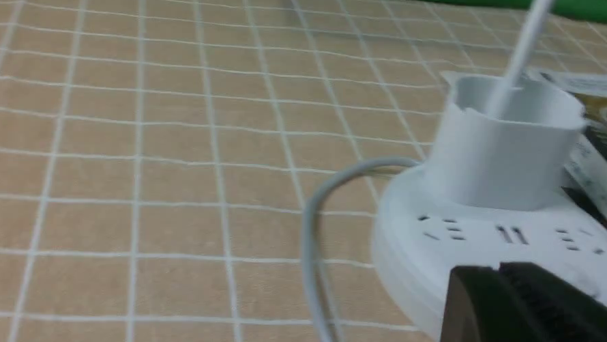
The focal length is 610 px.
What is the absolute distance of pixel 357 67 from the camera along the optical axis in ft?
1.73

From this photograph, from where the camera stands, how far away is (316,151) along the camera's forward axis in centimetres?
42.1

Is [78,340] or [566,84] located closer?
[78,340]

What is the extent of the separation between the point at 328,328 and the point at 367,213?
0.09 m

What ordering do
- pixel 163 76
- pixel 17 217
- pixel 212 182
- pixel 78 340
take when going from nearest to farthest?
pixel 78 340, pixel 17 217, pixel 212 182, pixel 163 76

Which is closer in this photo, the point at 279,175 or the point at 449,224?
the point at 449,224

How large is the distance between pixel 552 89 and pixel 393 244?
0.13 m

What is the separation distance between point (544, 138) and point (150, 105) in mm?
256

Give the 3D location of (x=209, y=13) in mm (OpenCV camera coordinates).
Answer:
(-87, -146, 565)

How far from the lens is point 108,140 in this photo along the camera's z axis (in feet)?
1.28

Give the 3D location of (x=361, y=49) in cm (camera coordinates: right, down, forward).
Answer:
(5.2, -11.0, 55.7)

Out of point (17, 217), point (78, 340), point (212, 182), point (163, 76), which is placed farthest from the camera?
point (163, 76)

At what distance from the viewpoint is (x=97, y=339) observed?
27.5 centimetres

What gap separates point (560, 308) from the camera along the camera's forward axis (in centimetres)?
10.2

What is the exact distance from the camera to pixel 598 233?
14.01 inches

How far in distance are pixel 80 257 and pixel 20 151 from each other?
100mm

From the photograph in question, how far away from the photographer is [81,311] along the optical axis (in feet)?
0.94

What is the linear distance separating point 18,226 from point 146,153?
0.310 feet

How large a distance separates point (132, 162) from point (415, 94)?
0.799 feet

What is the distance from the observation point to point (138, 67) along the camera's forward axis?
46.8 centimetres

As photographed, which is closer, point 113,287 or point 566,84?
point 113,287

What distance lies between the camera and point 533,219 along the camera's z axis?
354 millimetres

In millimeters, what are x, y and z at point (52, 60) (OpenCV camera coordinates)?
(-191, -84, 457)
